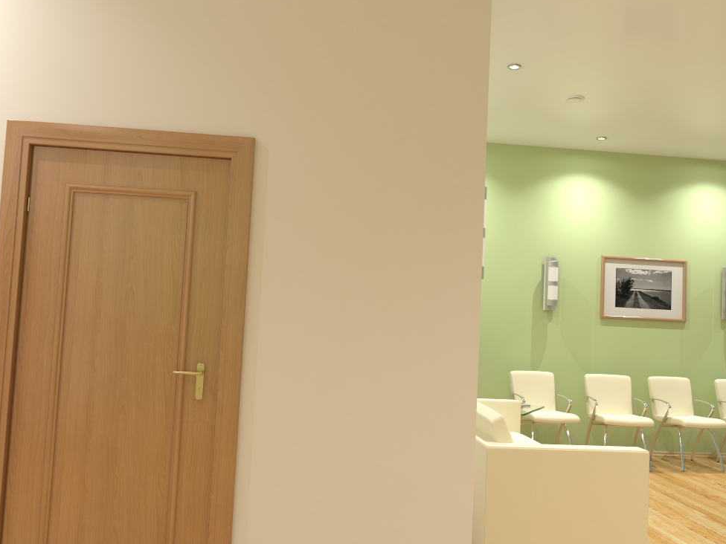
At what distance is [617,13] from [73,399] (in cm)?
382

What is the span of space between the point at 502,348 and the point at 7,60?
18.2 feet

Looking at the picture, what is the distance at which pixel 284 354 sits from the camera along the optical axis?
2843 millimetres

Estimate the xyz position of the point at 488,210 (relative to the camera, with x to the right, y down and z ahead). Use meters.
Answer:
(1.37, -0.67, 7.22)

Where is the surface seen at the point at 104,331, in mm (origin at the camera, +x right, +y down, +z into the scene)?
(-1090, 249, 2782)

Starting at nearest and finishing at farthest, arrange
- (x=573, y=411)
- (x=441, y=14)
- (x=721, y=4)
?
(x=441, y=14)
(x=721, y=4)
(x=573, y=411)

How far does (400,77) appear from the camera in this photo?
2.97 meters

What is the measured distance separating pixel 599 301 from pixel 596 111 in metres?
2.22

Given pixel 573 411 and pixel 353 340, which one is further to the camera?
pixel 573 411

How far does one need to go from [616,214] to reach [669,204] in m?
0.65

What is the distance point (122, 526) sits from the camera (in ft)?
8.99

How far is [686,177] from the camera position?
294 inches

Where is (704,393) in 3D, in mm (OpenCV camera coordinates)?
(3808, 1355, 7335)

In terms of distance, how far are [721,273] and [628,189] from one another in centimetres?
142

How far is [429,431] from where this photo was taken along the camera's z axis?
2.89 meters

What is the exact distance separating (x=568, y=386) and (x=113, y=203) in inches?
224

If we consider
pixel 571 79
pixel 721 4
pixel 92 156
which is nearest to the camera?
pixel 92 156

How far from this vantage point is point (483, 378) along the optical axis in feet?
23.3

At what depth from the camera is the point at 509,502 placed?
10.9ft

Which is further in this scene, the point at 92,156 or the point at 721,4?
the point at 721,4

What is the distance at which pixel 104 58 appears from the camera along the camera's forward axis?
2846mm

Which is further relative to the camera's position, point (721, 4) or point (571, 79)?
point (571, 79)

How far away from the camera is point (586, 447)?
3.45 metres
